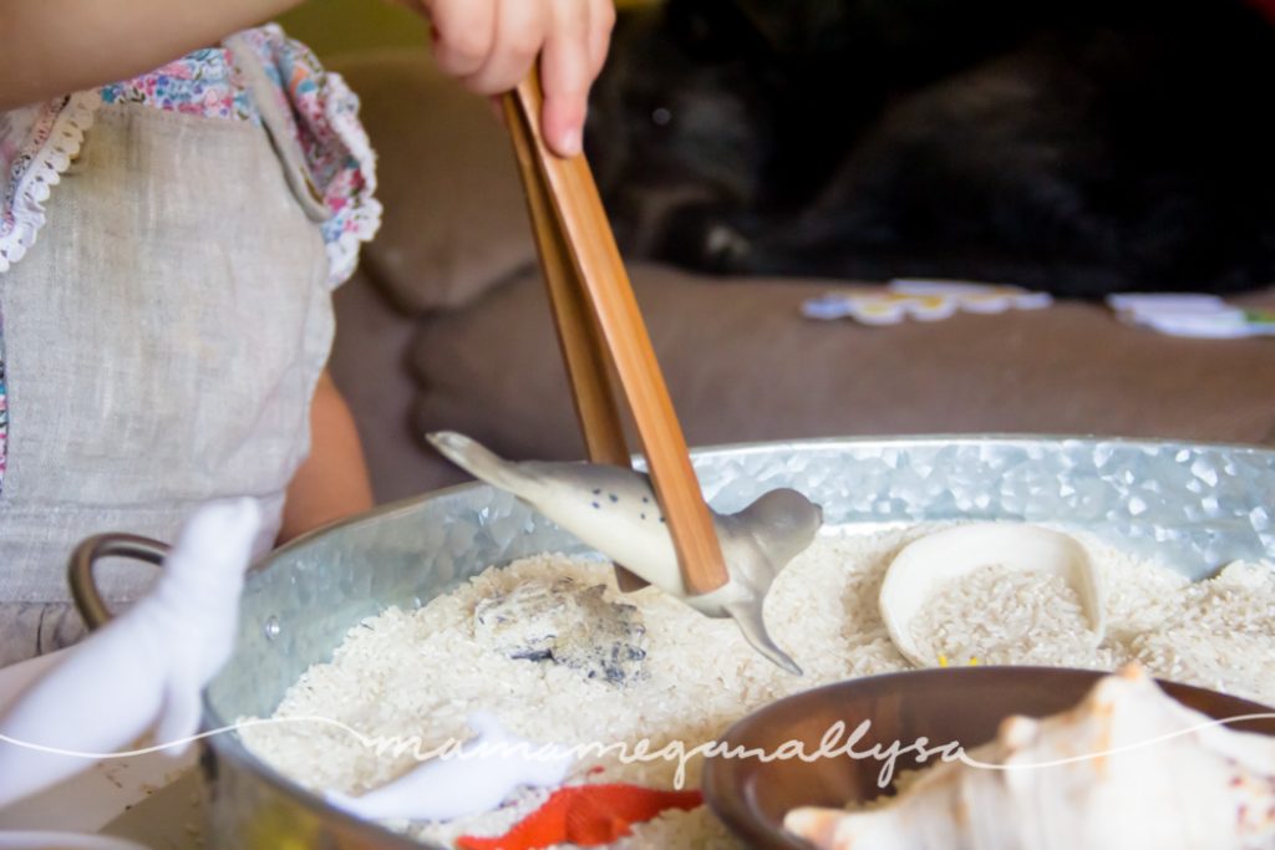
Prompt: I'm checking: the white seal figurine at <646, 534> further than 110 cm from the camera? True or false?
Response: false

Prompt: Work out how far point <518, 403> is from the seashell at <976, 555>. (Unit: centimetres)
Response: 61.8 cm

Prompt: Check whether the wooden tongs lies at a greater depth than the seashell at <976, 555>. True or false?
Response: false

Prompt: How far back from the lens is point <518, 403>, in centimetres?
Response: 125.1 cm

